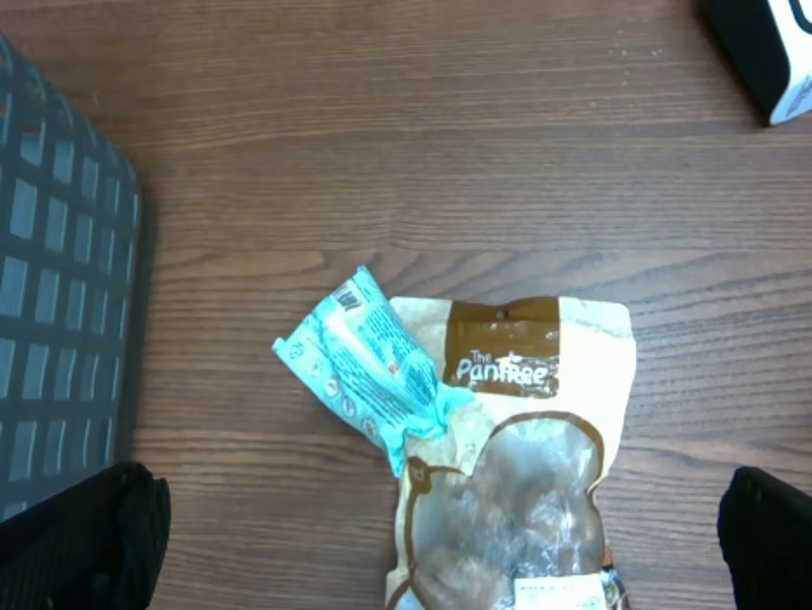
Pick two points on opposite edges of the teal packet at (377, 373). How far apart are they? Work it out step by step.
Physical size ≈ 6.4 cm
Opposite edges: (335, 411), (414, 341)
Size in pixels = √((414 − 335)² + (411 − 341)²) = 106 px
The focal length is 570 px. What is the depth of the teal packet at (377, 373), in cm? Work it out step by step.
Distance = focal length × physical size ÷ size in pixels = 570 × 6.4 ÷ 106 = 34.4 cm
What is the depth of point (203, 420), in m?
0.38
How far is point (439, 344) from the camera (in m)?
0.35
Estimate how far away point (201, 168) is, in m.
0.41
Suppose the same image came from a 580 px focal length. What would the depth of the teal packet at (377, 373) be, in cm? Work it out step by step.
Distance = focal length × physical size ÷ size in pixels = 580 × 6.4 ÷ 106 = 35.0 cm
